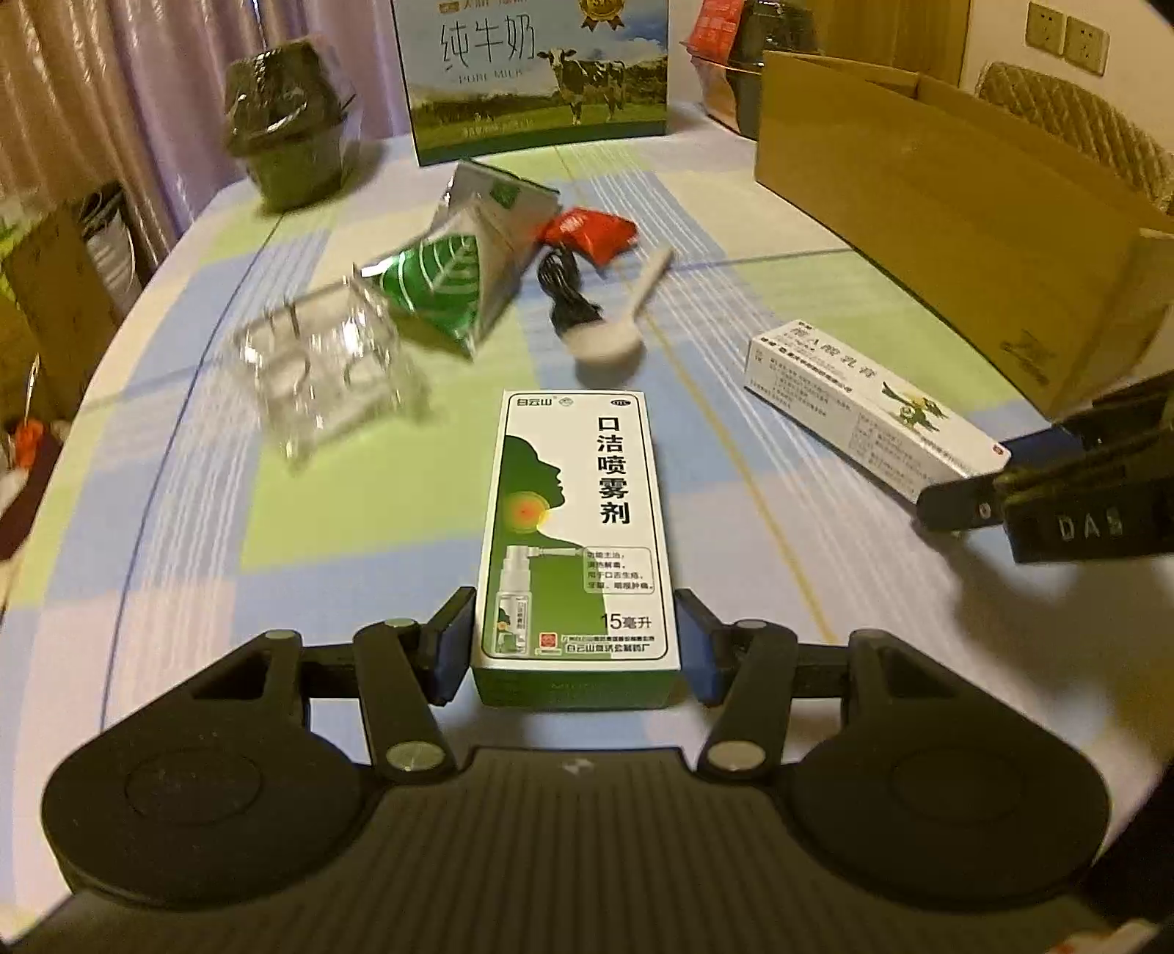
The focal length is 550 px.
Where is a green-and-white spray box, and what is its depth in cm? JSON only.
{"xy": [577, 627], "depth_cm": 13.8}
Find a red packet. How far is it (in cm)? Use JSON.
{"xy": [711, 41], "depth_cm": 47.4}
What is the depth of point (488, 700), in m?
0.15
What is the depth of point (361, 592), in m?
0.19
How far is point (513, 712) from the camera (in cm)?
16.2
